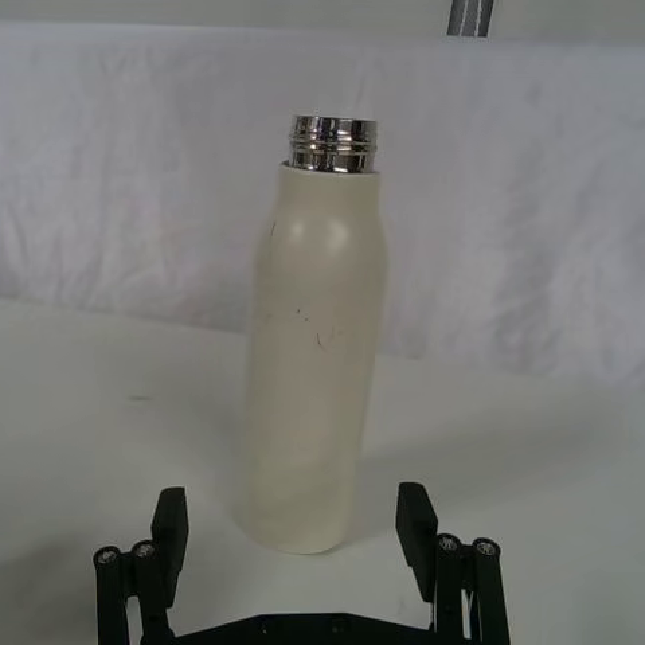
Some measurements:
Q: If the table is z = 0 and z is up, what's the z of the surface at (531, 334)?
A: 0.020 meters.
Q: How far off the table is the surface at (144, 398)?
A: 0.000 meters.
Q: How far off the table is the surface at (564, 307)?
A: 0.055 meters.
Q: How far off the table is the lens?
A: 0.229 meters.
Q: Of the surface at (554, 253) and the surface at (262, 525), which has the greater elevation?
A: The surface at (554, 253).
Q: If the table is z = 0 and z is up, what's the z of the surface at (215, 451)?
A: 0.000 meters.
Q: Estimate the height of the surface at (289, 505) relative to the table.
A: 0.037 meters.
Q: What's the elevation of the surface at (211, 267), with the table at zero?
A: 0.054 meters.
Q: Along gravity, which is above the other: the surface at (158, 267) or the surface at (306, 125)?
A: The surface at (306, 125).
